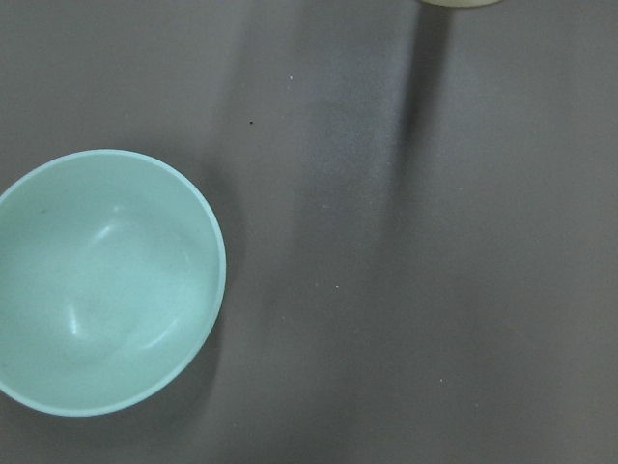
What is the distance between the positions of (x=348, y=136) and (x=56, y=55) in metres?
0.214

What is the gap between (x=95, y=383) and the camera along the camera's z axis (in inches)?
9.30

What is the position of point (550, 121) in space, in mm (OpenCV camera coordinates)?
(161, -73, 299)

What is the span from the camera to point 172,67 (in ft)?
1.023

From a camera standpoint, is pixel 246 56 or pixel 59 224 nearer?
pixel 59 224

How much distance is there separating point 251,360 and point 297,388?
32mm

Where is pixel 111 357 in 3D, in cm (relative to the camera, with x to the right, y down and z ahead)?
(-11.5, 7.3, 25.8)

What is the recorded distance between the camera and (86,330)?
26.4 cm

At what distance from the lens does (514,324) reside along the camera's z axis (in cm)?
27.0

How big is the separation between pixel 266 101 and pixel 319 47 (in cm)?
5.5

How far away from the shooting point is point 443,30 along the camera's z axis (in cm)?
31.6

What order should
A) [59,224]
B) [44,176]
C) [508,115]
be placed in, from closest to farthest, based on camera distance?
[44,176] → [59,224] → [508,115]

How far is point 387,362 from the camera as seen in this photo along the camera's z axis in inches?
10.45

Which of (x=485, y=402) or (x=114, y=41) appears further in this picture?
(x=114, y=41)

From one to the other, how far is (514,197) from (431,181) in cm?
5.4

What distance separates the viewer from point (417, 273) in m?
0.277

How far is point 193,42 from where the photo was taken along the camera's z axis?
316mm

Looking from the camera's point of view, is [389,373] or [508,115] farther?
[508,115]

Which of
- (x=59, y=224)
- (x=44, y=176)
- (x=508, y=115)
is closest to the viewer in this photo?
(x=44, y=176)

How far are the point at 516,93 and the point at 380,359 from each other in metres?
0.200

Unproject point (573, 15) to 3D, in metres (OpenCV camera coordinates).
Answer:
(0.188, -0.153, 0.317)

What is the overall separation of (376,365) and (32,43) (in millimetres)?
324

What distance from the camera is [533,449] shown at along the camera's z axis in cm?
25.4
